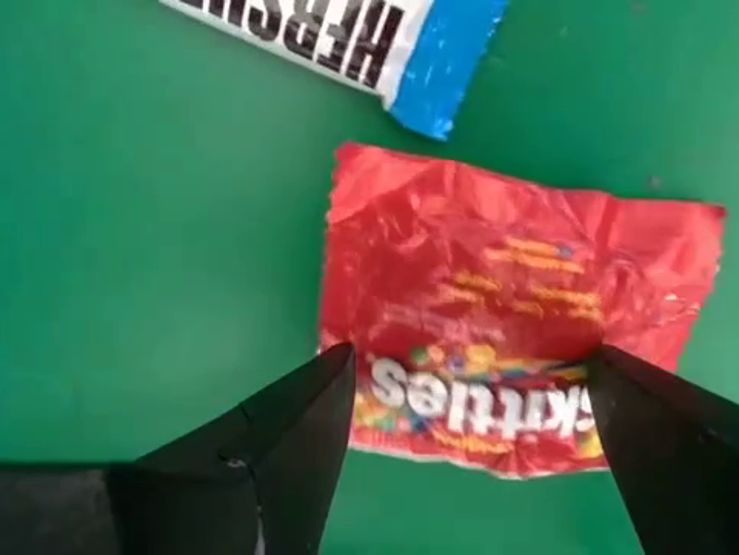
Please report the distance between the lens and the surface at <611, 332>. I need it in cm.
9.8 cm.
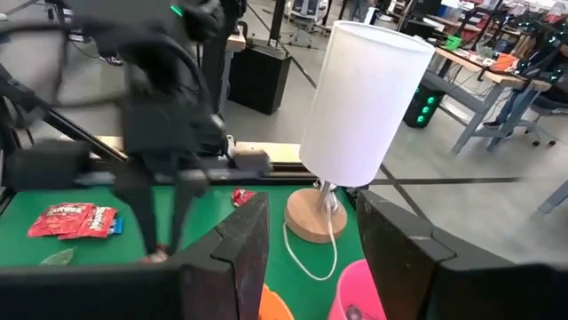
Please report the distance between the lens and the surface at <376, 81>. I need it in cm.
41.3 cm.
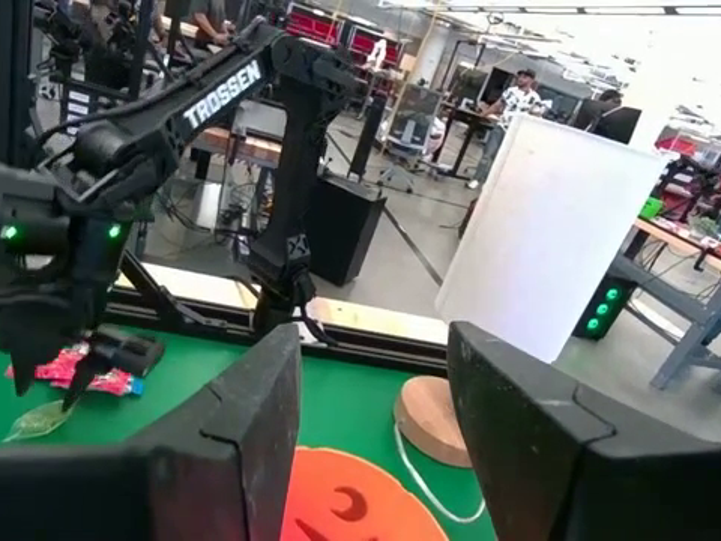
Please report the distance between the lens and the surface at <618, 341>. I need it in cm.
355.9 cm.
